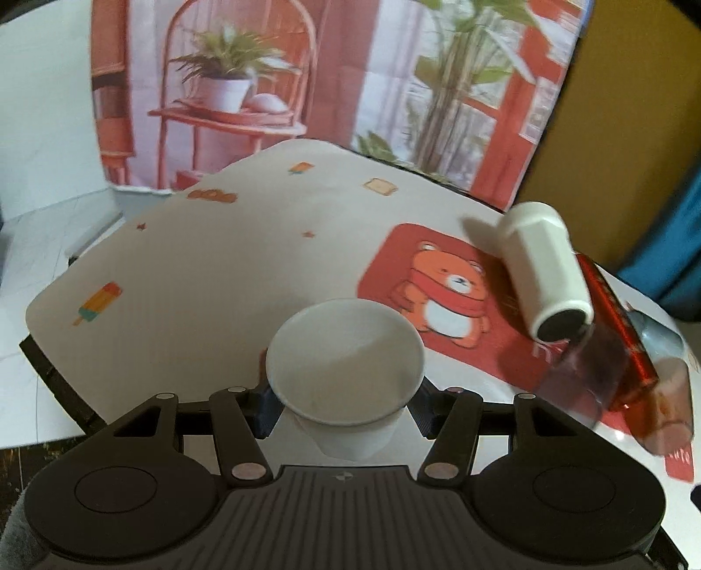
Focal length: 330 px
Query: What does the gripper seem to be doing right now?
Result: It seems to be holding a white, cup-like object above the table.
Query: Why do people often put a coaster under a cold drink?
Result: A coaster catches the moisture that forms on the outside of the glass, so it doesn't mark the surface.
Query: Does the table at x=197, y=263 fall at a range of less than 20 cm from the camera? Format: JSON
Result: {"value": false}
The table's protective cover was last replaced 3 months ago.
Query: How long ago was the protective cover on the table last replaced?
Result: 3 months ago
Query: Check whether the distance from the camera to the spot at pixel x=156, y=137 exceeds 30 cm. Format: JSON
Result: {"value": true}
Query: What's the depth of the spot at pixel x=615, y=381 in this frame? [centimetres] A rough figure will do. Format: JSON
Result: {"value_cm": 19}
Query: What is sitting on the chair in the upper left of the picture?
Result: A potted plant
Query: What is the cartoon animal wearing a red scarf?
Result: It is a cartoon bear printed on the tabletop.
